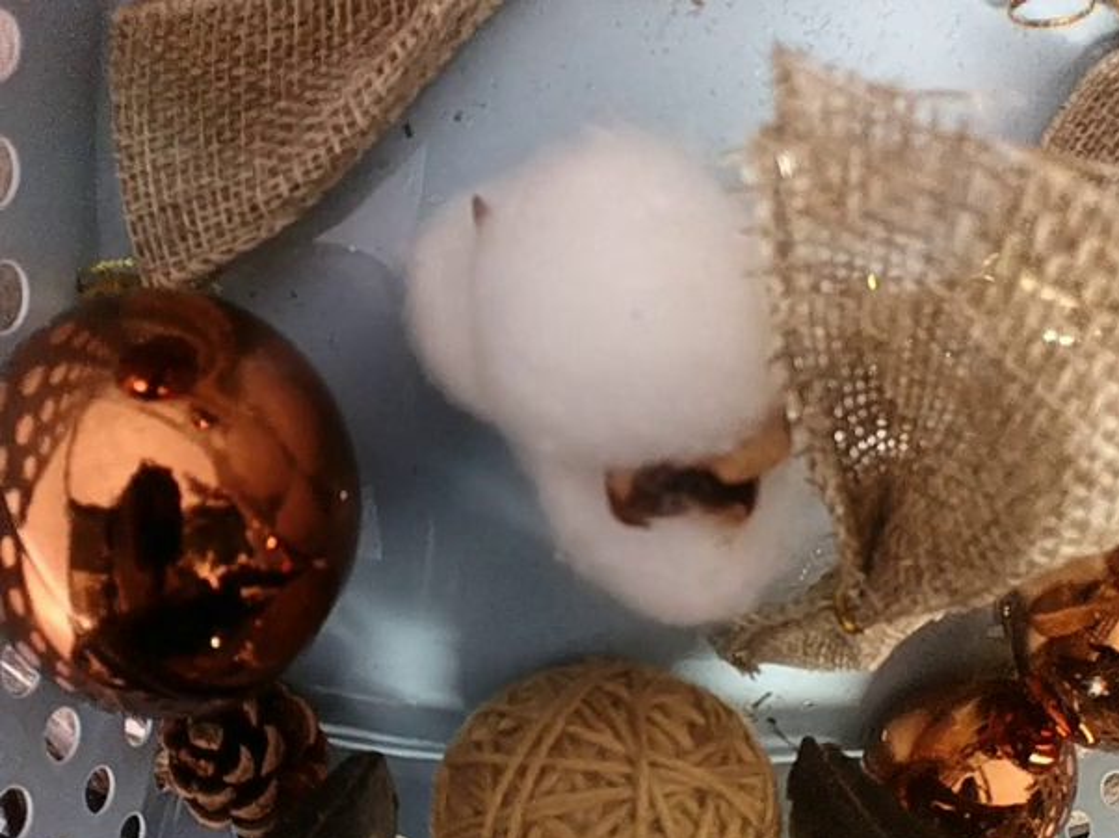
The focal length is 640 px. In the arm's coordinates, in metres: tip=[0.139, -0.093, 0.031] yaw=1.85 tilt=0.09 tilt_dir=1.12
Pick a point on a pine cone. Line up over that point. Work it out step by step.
Pine cone: pixel (233, 753)
Where the gripper would land: (584, 687)
Error right in the picture ≈ -0.059 m
Error up in the picture ≈ 0.008 m, after correcting for the viewing angle (in raw pixels, the point is below the landing spot)
Picture right, in the arm's axes = (cos(yaw), sin(yaw)) = (cos(1.85), sin(1.85)) = (-0.276, 0.961)
Picture up, in the arm's axes = (-sin(yaw), cos(yaw)) = (-0.961, -0.276)
Move = error right × picture right + error up × picture up = -0.059 × (-0.276, 0.961) + 0.008 × (-0.961, -0.276) = (0.009, -0.059) m
Target = tip + move = (0.139, -0.093) + (0.009, -0.059) = (0.148, -0.152) m
Length of the move = √(0.009² + (-0.059)²) = 0.060 m
Lined up before moving (within 0.02 m)? 0.060 ≥ 0.02, so no
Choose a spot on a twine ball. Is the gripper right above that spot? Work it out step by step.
Twine ball: pixel (605, 770)
Where the gripper would land: (584, 687)
Error right in the picture ≈ 0.001 m
Error up in the picture ≈ 0.018 m, after correcting for the viewing angle (in raw pixels, the point is below the landing spot)
Picture right, in the arm's axes = (cos(yaw), sin(yaw)) = (cos(1.85), sin(1.85)) = (-0.276, 0.961)
Picture up, in the arm's axes = (-sin(yaw), cos(yaw)) = (-0.961, -0.276)
Move = error right × picture right + error up × picture up = 0.001 × (-0.276, 0.961) + 0.018 × (-0.961, -0.276) = (-0.018, -0.004) m
Target = tip + move = (0.139, -0.093) + (-0.018, -0.004) = (0.121, -0.097) m
Length of the move = √((-0.018)² + (-0.004)²) = 0.018 m
Lined up (within 0.02 m)? 0.018 < 0.02, so yes
